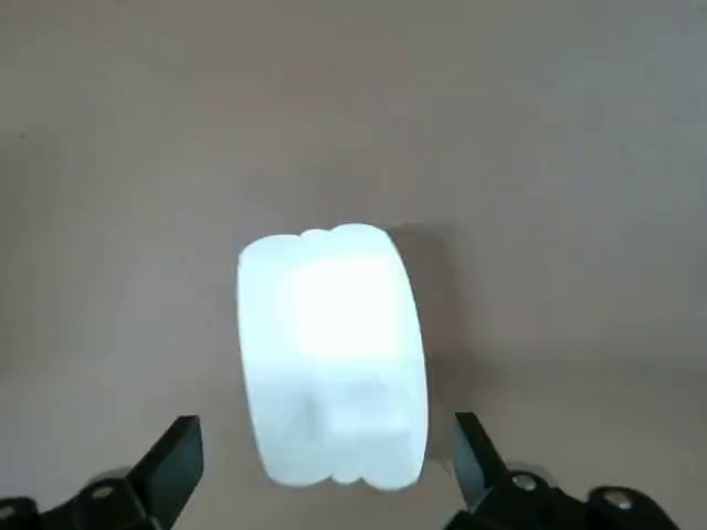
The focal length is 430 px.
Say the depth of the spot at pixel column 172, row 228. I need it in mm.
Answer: About 327 millimetres
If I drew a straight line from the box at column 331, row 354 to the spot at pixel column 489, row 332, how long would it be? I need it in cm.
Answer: About 9.5 centimetres
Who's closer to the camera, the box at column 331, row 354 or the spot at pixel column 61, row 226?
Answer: The box at column 331, row 354
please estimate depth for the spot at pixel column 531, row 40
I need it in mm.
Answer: About 239 millimetres
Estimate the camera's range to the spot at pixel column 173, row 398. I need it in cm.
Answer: About 32.7 centimetres
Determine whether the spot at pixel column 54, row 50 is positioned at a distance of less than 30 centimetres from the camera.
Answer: No
